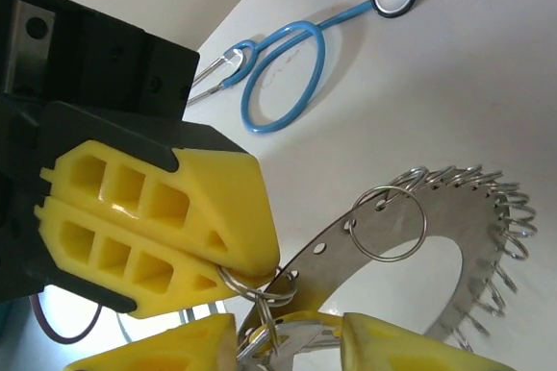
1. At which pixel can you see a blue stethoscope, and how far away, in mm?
(286,71), 425mm
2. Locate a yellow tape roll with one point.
Not found.
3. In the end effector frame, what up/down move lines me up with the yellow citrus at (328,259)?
Not in the image.
